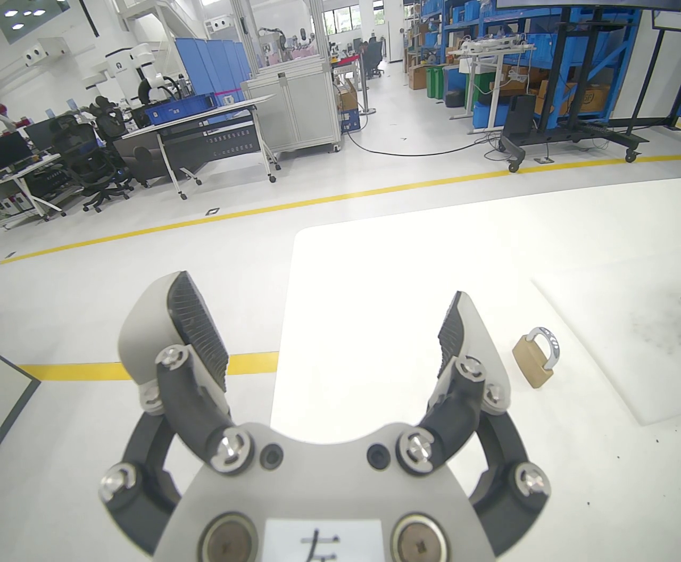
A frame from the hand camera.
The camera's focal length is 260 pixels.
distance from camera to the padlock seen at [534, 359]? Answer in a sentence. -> The image puts the padlock seen at [534, 359] at a depth of 24.4 centimetres.
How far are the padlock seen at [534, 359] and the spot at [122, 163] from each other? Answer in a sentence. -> From the padlock seen at [534, 359] to the spot at [122, 163] it is 509.0 centimetres.
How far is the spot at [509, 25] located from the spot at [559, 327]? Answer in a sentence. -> Between the spot at [509, 25] and the spot at [559, 327], the distance is 529.3 centimetres.
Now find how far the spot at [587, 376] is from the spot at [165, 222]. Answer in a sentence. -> Taking depth into account, the spot at [165, 222] and the spot at [587, 376] are 316.8 centimetres apart.
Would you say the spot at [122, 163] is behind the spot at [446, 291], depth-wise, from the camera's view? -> Yes
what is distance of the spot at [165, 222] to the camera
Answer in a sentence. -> The image puts the spot at [165, 222] at a depth of 259.3 centimetres.
